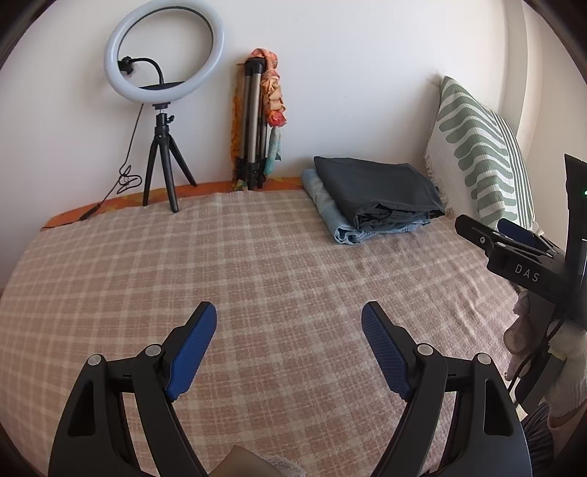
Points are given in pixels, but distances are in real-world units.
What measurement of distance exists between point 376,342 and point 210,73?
1.619 ft

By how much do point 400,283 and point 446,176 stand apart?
16.82 inches

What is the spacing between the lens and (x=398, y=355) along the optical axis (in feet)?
0.215

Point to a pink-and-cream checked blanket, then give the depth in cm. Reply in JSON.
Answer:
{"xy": [257, 264], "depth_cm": 32.6}

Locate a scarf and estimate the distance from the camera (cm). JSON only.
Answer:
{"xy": [273, 91], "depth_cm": 37.7}

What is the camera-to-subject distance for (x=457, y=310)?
280 mm

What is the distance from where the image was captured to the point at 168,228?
0.370 metres

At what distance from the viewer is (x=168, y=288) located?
0.893 feet

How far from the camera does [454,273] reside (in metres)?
0.349

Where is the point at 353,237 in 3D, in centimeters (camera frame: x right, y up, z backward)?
(11.1, 1.1, -38.1)

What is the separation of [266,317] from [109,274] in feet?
0.853

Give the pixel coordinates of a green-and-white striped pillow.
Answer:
(481,154)

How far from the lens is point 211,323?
0.323ft

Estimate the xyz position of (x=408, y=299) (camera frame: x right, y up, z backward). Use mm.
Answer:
(176, -83, -296)

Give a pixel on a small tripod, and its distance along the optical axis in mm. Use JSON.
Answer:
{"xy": [163, 141], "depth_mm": 363}

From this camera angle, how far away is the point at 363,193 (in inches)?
15.27

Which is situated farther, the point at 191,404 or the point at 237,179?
the point at 237,179

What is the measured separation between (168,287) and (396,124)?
700mm

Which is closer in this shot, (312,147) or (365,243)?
(365,243)

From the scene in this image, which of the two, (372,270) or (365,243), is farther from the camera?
(365,243)

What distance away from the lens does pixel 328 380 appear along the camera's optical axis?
204mm
